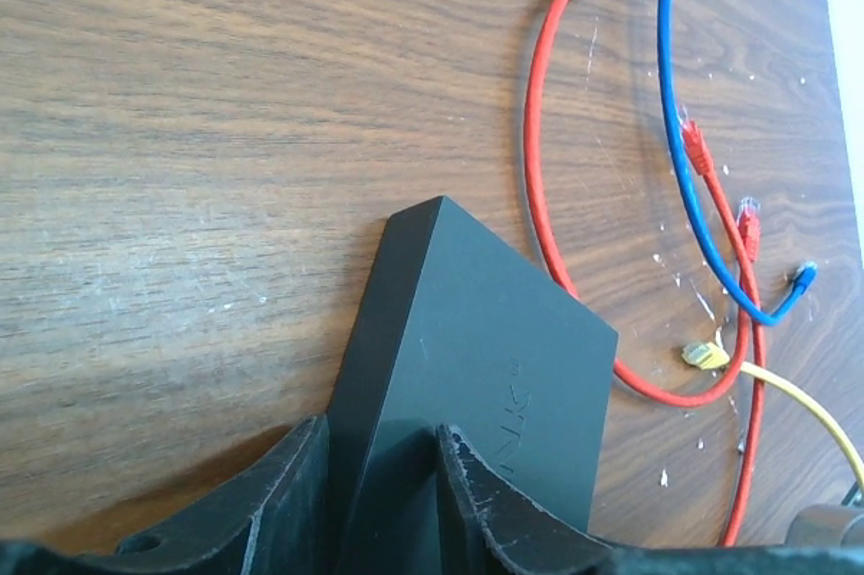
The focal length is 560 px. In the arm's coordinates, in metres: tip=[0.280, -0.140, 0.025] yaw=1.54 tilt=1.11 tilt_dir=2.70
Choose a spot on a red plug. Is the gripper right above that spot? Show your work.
Red plug: pixel (751, 226)
Spot straight below the gripper: (382, 434)
Gap right in the image ~ 0.303 m
Gap up in the image ~ 0.127 m
Image right, in the arm's axes = (cos(yaw), sin(yaw)) = (cos(1.54), sin(1.54)) = (0.031, 1.000)
Image up, in the arm's axes = (-sin(yaw), cos(yaw)) = (-1.000, 0.031)
Move = gap right * image right + gap up * image up = 0.303 * (0.031, 1.000) + 0.127 * (-1.000, 0.031) = (-0.118, 0.307) m
Target = tip + move = (0.280, -0.140) + (-0.118, 0.307) = (0.162, 0.167) m
Distance to move = sqrt((-0.118)**2 + 0.307**2) = 0.329 m
Lined up (within 0.02 m)? 0.329 >= 0.02, so no
